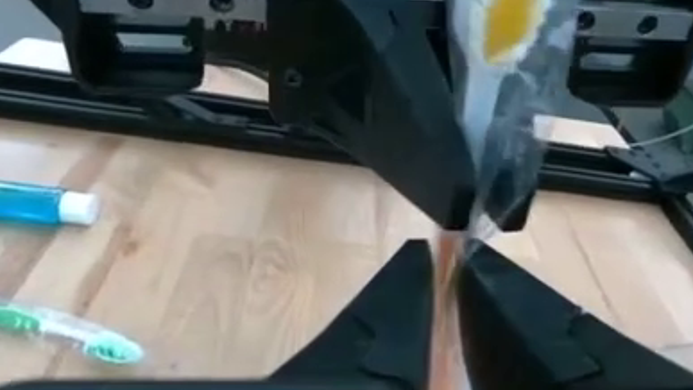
The surface at <165, 251> sits 430 millimetres from the camera.
The difference in camera distance, the surface at <624, 170> minus the surface at <659, 76>, is 419 millimetres.
By my estimate, the surface at <450, 169> is 96 millimetres from the camera.
Relative to the camera, the surface at <459, 156> sits at a depth of 97 millimetres.
Relative to the camera, the surface at <61, 194> is deeper than the surface at <505, 297> by 357 millimetres.
